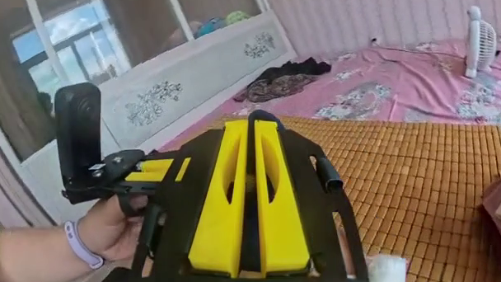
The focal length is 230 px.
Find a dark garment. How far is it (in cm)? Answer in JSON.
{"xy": [289, 78], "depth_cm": 140.9}
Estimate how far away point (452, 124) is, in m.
0.58
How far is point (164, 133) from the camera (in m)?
1.37
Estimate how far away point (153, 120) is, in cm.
132.7
